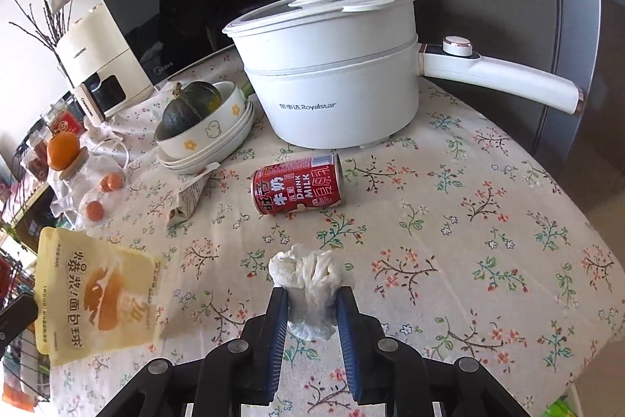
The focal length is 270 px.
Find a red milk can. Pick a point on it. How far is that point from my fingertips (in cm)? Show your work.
Where the fingertips would meet: pixel (314, 300), depth ≈ 12.9 cm
Red milk can: pixel (298, 185), depth ≈ 24.0 cm
Ahead = object depth - fingertip depth = 24.0 - 12.9 = 11.1 cm
Right of the fingertips ≈ -1.4 cm
Down from the fingertips ≈ -7.5 cm
Straight-line distance = √(ahead² + right² + down²) = √(11.1² + (-1.4)² + (-7.5)²) = 13.5 cm
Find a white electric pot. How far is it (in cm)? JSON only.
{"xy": [333, 83], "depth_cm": 23.0}
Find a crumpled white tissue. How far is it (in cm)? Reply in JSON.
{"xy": [309, 280], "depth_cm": 11.2}
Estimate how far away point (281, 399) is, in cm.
17.5
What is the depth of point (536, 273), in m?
0.17
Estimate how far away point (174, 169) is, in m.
0.35
